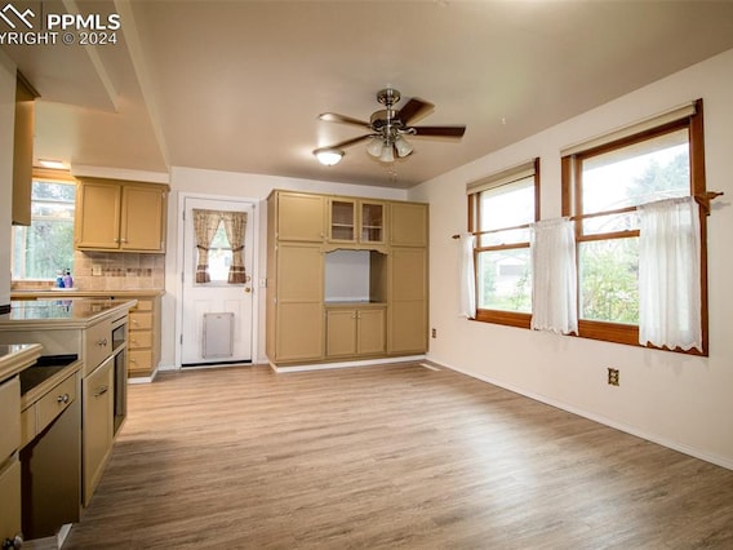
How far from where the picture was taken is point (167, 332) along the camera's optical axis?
4681 mm

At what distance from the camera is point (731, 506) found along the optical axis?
73.1 inches

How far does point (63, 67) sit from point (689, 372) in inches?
165

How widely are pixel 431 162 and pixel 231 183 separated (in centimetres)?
262

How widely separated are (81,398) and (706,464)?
3.45 m

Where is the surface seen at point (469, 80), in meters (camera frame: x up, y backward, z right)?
(1.38, -2.64, 0.73)

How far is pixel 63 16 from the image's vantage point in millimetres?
1699

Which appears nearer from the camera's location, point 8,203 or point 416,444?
point 8,203

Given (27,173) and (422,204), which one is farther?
(422,204)

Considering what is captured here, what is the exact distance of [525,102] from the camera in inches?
117

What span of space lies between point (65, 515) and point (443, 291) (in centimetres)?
416

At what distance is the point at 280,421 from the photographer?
2986mm

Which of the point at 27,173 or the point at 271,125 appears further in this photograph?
the point at 271,125

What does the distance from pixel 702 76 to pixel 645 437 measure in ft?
8.04

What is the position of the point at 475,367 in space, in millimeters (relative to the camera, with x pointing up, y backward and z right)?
(-1073, -4329, 1270)

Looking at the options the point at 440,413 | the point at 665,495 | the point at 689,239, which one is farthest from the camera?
the point at 440,413

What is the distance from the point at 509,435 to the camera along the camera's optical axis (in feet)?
8.84

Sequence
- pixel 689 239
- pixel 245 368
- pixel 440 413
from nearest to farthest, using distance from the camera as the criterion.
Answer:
pixel 689 239
pixel 440 413
pixel 245 368

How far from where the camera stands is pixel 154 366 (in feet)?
13.8

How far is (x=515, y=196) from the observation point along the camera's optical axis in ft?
12.9

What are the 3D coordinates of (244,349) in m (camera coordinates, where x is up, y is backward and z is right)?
(-0.99, -5.00, -1.62)

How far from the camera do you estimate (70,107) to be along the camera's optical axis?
8.96ft

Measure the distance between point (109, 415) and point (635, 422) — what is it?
3.43 m
